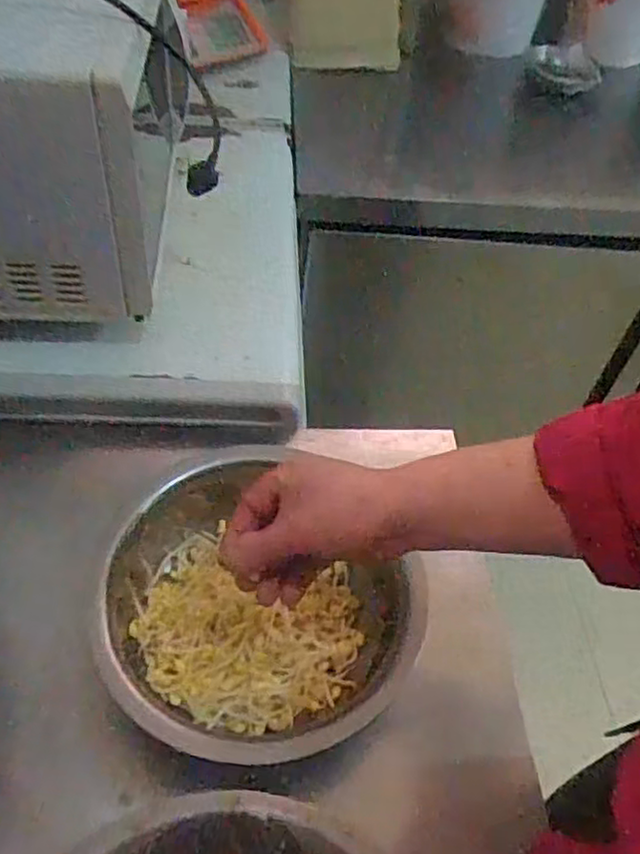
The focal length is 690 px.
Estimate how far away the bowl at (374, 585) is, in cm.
57.5
